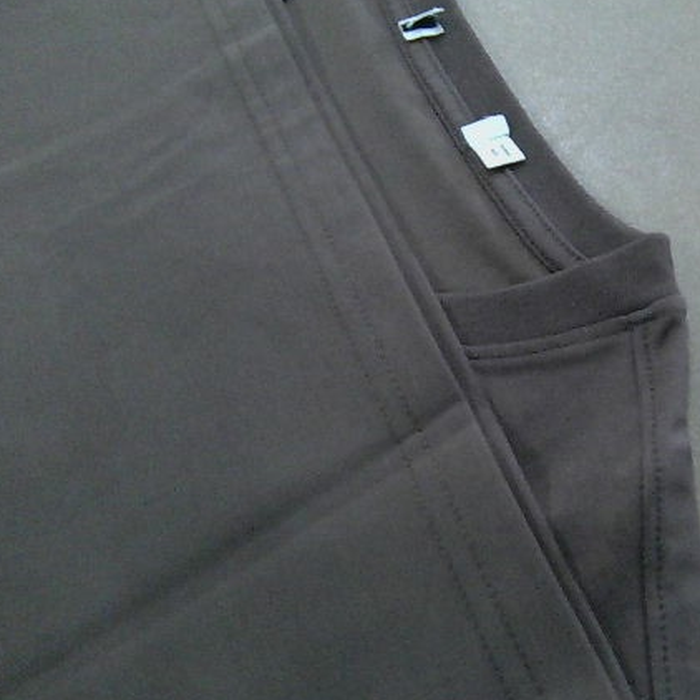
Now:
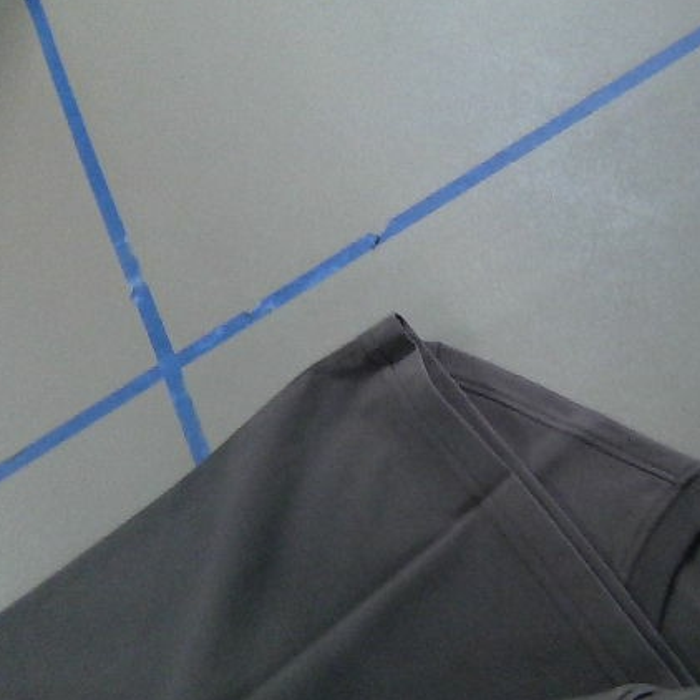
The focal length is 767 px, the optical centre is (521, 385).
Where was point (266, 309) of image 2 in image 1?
out of view
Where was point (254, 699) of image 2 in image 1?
out of view
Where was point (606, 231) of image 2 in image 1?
out of view
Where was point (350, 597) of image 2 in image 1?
out of view
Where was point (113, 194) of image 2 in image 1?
out of view
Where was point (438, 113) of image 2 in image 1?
out of view
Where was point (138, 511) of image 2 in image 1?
out of view
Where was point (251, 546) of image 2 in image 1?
out of view
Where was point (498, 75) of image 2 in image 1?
out of view
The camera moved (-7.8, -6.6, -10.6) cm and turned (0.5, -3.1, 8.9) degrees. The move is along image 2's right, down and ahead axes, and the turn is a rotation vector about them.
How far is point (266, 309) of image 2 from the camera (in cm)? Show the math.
Same point in image 1: out of view, so can't triangulate
Depth by eye ≈ 40.0 cm
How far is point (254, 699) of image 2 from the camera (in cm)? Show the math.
Same point in image 1: out of view, so can't triangulate
Depth by eye ≈ 32.8 cm
